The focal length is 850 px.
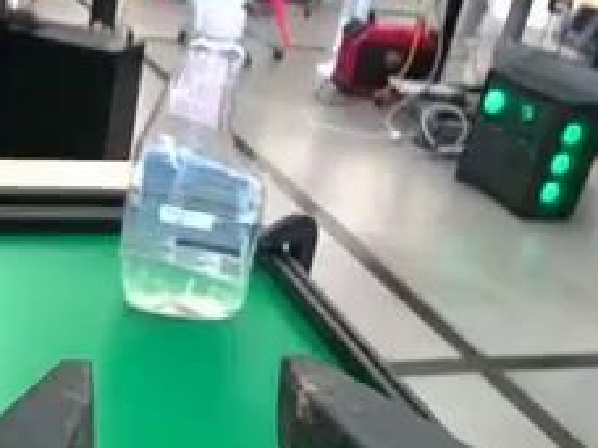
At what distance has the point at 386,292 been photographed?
108.49 inches

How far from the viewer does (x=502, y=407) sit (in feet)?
7.420

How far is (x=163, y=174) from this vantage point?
24.97 inches

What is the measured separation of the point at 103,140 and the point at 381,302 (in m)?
1.010

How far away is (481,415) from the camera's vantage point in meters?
2.213

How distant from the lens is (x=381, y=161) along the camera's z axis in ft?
12.965

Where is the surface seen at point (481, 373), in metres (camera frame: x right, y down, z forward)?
(0.463, 0.399, 2.409)

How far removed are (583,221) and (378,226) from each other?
914 mm

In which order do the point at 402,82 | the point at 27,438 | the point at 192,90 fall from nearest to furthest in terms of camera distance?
the point at 27,438 < the point at 192,90 < the point at 402,82

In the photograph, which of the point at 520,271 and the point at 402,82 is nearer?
the point at 520,271

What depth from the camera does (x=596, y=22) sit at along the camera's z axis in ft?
13.117

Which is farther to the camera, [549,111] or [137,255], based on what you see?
[549,111]

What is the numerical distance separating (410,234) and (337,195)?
0.379 metres

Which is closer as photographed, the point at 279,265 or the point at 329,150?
the point at 279,265

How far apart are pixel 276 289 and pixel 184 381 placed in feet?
0.574

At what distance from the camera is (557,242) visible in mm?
3408

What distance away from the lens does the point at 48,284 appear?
65.8 centimetres

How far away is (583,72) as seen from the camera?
3.641 metres

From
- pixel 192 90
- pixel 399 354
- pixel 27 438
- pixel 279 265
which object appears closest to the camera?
pixel 27 438

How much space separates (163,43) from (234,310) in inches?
175.03

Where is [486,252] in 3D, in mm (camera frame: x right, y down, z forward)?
(627, 106, 3205)

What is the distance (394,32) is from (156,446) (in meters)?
4.231

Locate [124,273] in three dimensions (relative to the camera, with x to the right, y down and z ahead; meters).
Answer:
(-0.135, 0.038, 0.651)
